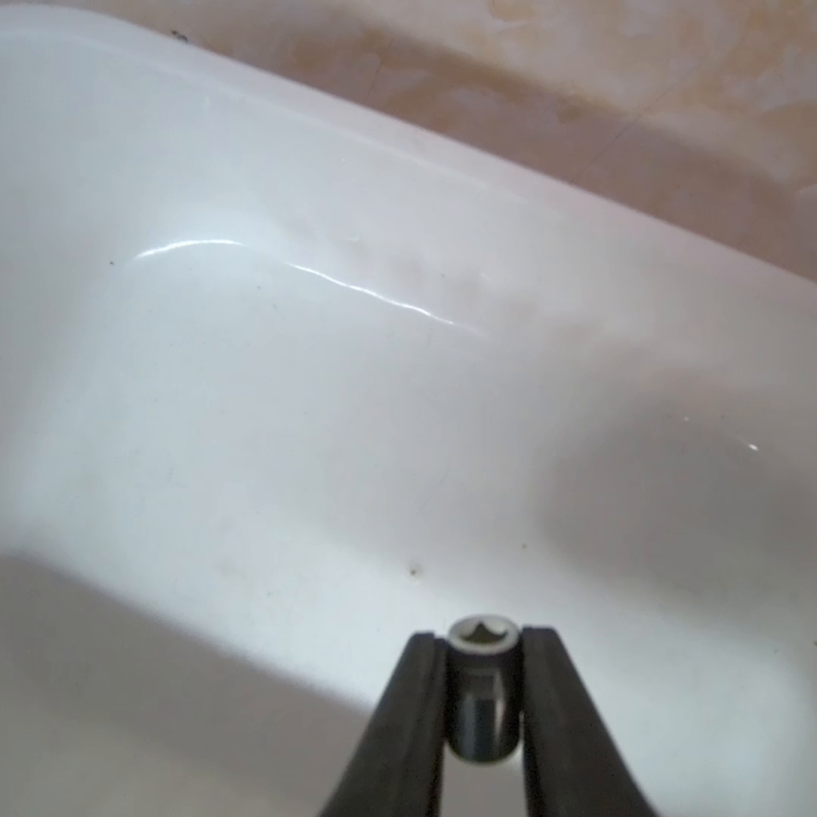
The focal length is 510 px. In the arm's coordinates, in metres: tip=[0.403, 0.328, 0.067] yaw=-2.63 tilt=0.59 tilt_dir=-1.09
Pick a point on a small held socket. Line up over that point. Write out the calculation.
Small held socket: pixel (481, 691)
Spot straight below the gripper: (479, 671)
Offset right in the picture ≈ 0.000 m
Offset up in the picture ≈ 0.002 m
Picture right, in the arm's axes = (cos(yaw), sin(yaw)) = (cos(-2.63), sin(-2.63)) = (-0.872, -0.490)
Picture up, in the arm's axes = (-sin(yaw), cos(yaw)) = (0.490, -0.872)
Move = offset right * picture right + offset up * picture up = 0.000 * (-0.872, -0.490) + 0.002 * (0.490, -0.872) = (0.001, -0.002) m
Target = tip + move = (0.403, 0.328) + (0.001, -0.002) = (0.404, 0.326) m
Length of the move = sqrt(0.001^2 + (-0.002)^2) = 0.002 m
Lined up before the move (within 0.02 m)? 0.002 < 0.02, so yes
